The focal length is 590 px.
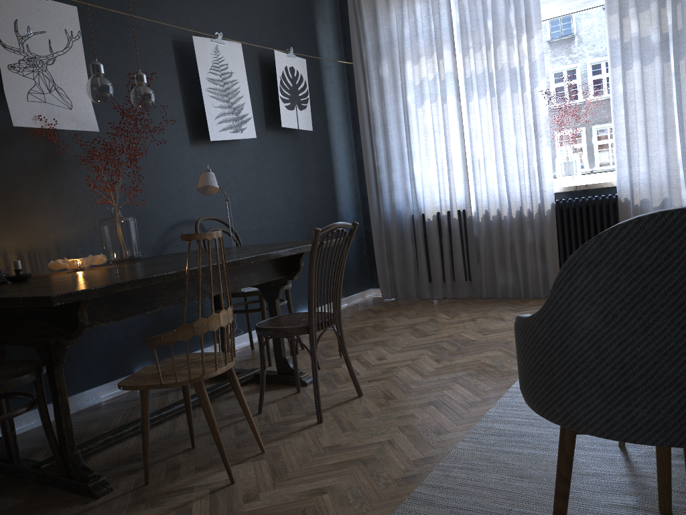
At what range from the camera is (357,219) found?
218 inches

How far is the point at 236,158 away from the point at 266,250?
1706 millimetres

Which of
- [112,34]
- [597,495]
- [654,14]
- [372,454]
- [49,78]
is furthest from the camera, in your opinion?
[654,14]

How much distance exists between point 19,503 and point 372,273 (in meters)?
3.92

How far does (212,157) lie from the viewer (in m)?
3.98

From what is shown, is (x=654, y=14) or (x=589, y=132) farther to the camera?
(x=589, y=132)

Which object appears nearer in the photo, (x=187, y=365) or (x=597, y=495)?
(x=597, y=495)

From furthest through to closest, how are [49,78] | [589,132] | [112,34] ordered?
1. [589,132]
2. [112,34]
3. [49,78]

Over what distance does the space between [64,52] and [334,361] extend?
7.12 ft

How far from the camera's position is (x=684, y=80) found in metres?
3.89

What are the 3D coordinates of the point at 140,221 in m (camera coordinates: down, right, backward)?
(-0.26, -1.18, -3.47)

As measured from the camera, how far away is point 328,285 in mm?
2560

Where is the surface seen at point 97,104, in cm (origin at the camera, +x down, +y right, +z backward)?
(-89, -135, -326)

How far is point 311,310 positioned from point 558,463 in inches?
50.6

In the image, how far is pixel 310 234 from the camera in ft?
16.1

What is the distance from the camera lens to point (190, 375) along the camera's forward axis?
1962mm

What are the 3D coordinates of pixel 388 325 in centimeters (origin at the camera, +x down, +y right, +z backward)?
(42, 33, -426)

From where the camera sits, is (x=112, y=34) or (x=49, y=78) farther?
(x=112, y=34)

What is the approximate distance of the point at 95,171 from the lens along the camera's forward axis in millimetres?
3061

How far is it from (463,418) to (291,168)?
287cm

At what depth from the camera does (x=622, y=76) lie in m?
4.08

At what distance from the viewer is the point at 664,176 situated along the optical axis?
407 cm

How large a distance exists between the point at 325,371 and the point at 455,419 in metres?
1.05
